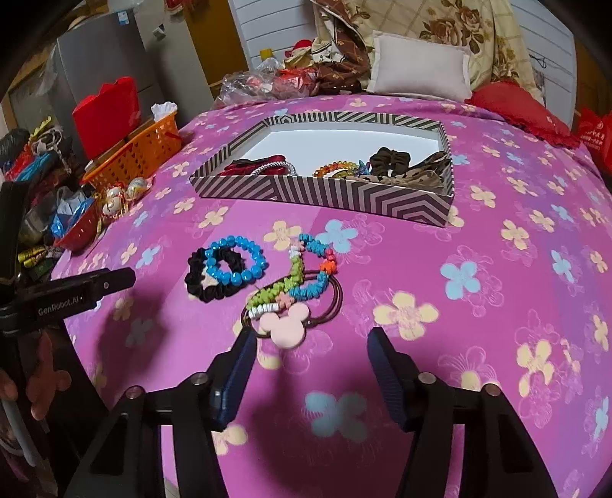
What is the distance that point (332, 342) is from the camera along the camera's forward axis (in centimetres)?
15.7

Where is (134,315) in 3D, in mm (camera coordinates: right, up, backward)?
(-194, -50, -206)

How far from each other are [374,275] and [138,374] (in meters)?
0.232

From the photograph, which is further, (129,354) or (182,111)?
(182,111)

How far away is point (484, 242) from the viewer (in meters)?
0.179

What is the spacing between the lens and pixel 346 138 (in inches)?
13.52

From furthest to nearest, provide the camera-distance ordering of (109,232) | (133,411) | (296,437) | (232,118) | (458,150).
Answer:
1. (232,118)
2. (109,232)
3. (458,150)
4. (296,437)
5. (133,411)

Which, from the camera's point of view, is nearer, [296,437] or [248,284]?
[296,437]

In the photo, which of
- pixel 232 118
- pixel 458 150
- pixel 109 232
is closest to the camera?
pixel 458 150

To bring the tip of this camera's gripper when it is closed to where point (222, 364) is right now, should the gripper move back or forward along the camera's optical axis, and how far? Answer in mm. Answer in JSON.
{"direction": "back", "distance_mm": 46}

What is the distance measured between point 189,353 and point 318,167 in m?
0.268

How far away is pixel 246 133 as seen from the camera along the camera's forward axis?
0.372 meters

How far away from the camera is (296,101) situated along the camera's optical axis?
61.7 cm

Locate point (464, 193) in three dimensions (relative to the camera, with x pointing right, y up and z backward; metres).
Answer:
(0.185, 0.091, -0.224)

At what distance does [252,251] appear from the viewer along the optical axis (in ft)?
0.715

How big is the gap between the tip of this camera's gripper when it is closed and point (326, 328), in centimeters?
3.7

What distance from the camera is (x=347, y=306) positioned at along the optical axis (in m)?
0.172

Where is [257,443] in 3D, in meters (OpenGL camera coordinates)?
(-0.034, -0.113, -0.121)

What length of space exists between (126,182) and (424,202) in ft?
2.051

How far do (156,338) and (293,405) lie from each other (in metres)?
0.145

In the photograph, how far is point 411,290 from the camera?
168 mm

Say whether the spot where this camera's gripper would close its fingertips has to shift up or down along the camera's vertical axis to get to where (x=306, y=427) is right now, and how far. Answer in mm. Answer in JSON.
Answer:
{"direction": "down", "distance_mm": 62}

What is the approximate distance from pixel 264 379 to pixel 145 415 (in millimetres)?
102

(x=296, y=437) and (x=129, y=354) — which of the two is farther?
(x=129, y=354)

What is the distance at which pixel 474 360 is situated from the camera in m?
0.124

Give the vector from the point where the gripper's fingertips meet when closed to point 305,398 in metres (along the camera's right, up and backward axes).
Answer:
(-0.003, -0.046, -0.007)
